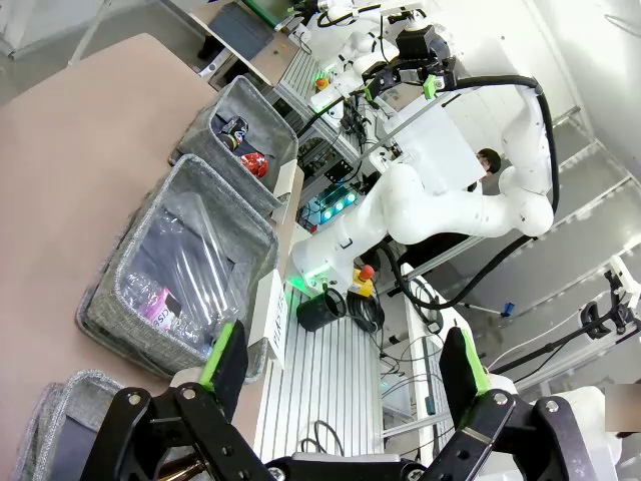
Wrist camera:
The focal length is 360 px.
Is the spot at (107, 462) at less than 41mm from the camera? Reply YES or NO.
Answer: NO.
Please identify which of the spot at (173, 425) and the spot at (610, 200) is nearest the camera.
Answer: The spot at (173, 425).
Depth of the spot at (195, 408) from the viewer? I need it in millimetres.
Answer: 81mm.
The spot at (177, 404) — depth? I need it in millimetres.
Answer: 84mm.
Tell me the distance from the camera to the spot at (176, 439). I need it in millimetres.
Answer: 83mm.
